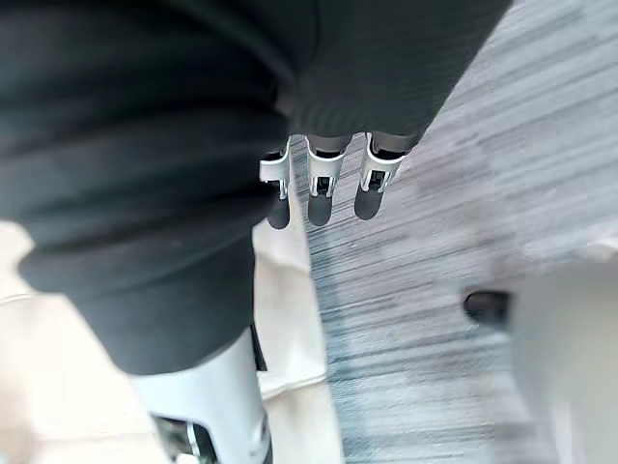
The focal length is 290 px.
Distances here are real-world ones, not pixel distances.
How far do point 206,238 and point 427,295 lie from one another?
1.847 feet

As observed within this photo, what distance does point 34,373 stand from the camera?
1.219 feet

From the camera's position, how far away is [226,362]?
0.068 m

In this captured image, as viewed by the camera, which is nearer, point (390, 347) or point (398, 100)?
point (398, 100)

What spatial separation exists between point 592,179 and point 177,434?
2.135ft

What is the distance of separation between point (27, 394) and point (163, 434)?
1.504ft

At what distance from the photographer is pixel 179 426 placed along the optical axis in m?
0.069

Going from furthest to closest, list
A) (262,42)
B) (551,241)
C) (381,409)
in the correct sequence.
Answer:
(381,409), (551,241), (262,42)

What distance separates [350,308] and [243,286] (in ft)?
1.868

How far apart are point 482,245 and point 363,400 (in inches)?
14.61

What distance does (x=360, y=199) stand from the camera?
0.160 metres

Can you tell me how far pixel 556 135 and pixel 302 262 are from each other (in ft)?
1.616

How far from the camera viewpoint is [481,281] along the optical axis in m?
0.513

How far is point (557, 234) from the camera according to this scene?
1.549 ft

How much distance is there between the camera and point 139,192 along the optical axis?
4.9cm

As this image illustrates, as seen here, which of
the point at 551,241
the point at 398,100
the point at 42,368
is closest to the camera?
the point at 398,100

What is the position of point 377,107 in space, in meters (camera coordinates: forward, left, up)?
(0.076, -0.020, 0.036)

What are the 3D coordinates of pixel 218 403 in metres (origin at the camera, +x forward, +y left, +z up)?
(0.070, 0.020, -0.038)

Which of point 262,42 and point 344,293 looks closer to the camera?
point 262,42

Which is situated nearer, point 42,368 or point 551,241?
point 42,368

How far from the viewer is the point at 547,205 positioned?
1.587 ft

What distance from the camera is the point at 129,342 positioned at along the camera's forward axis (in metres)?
0.060

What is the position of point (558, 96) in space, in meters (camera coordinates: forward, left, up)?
(0.500, -0.447, 0.258)
